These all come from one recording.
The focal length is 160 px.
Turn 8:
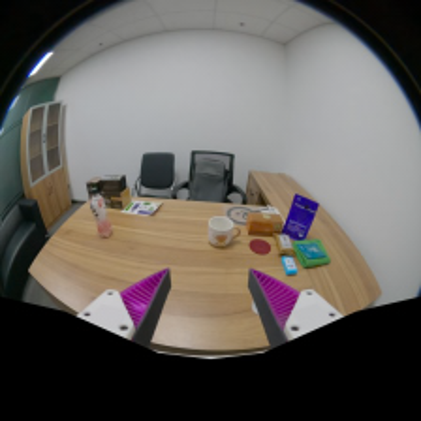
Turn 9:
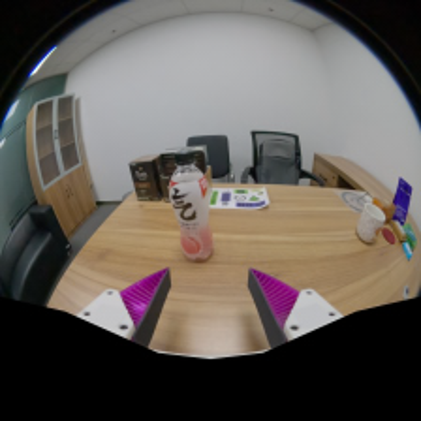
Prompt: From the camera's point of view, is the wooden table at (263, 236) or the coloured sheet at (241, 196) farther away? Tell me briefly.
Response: The coloured sheet is further away.

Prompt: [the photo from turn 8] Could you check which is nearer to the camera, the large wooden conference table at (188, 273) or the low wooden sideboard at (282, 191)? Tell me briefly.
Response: The large wooden conference table is closest.

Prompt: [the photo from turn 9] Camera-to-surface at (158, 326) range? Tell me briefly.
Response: The surface at (158, 326) sits about 0.204 m away.

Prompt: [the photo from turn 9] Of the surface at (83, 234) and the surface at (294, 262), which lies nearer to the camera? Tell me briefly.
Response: The surface at (294, 262), it seems.

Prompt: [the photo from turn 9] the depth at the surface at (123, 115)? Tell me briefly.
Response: I'd say 1.453 m.

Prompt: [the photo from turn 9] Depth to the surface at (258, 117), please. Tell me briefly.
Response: Looks like 1.384 m.

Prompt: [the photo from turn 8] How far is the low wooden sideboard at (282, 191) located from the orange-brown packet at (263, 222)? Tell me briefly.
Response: That's roughly 0.664 m.

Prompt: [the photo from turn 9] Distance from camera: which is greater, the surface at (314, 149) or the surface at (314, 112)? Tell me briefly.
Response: I think the surface at (314, 149).

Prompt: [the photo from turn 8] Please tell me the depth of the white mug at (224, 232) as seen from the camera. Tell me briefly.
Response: Roughly 0.565 m.

